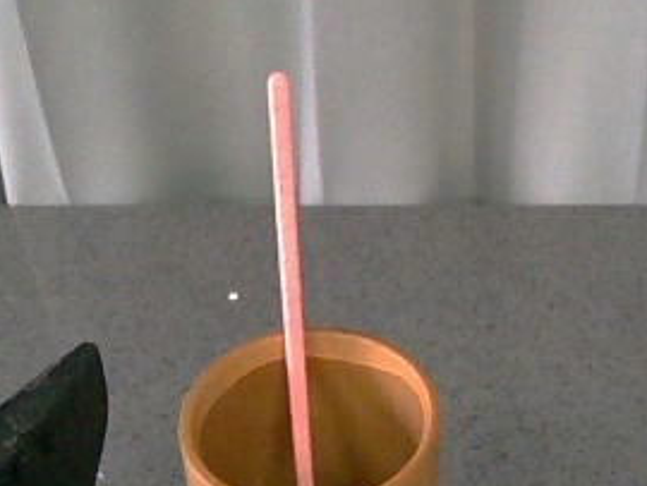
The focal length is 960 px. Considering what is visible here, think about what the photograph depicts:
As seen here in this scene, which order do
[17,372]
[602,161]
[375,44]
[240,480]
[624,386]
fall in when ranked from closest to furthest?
[240,480] → [624,386] → [17,372] → [375,44] → [602,161]

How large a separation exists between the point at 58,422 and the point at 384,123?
533 millimetres

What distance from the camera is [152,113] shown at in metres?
0.634

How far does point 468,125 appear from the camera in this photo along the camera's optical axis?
632 millimetres

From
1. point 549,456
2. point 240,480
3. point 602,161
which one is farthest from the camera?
point 602,161

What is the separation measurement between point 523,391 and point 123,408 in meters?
0.204

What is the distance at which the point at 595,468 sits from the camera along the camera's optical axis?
447 mm

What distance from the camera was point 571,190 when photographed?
63.0 centimetres

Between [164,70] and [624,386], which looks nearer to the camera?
[624,386]

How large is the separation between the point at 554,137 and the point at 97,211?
309mm

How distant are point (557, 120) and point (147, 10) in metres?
0.268

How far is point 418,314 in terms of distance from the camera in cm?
54.7

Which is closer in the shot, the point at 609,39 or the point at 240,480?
the point at 240,480

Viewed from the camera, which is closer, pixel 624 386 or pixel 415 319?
pixel 624 386

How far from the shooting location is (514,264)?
57.9 cm

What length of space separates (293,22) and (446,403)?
24.7 cm

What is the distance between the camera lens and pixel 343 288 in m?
0.572

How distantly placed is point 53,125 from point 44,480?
56.5 cm

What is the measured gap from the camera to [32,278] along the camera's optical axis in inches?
23.64

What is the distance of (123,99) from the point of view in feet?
2.038

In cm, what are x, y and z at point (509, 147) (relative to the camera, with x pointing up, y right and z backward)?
(6.4, 12.5, -63.1)

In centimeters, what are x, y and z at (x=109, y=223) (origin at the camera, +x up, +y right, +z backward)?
(1.4, -14.0, -64.4)

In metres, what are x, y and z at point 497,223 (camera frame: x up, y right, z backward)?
(0.013, 0.113, -0.616)
